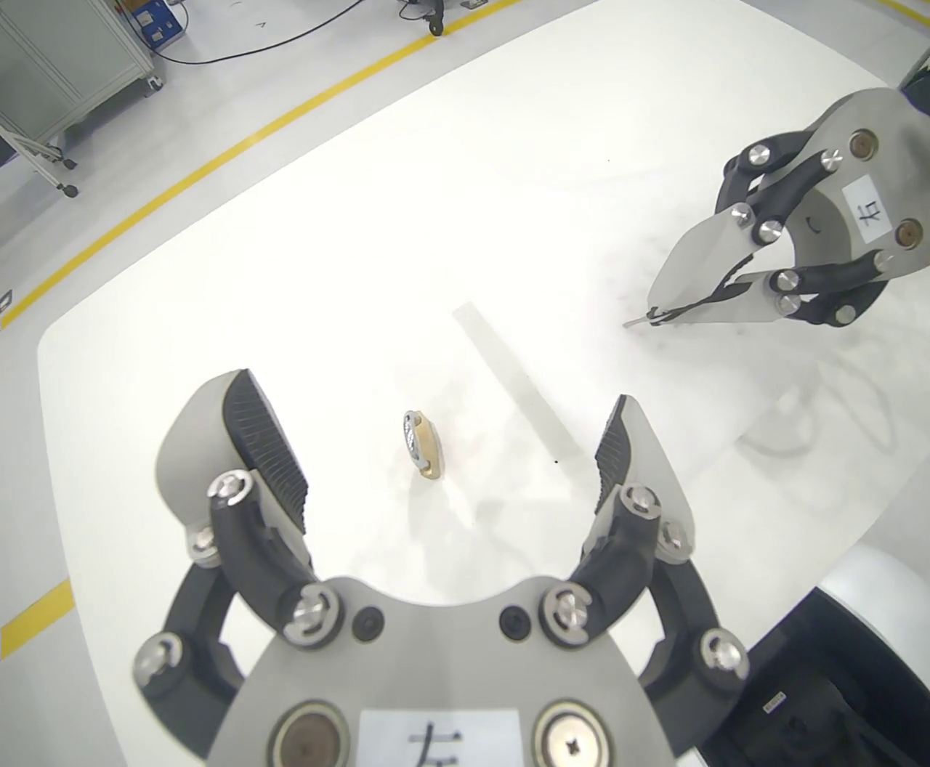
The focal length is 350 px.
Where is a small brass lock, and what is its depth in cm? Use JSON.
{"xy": [423, 454], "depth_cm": 21.1}
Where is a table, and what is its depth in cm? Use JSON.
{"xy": [508, 181], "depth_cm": 34.0}
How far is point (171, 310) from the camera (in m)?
0.346
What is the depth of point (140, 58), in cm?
189.5
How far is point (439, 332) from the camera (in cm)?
29.7
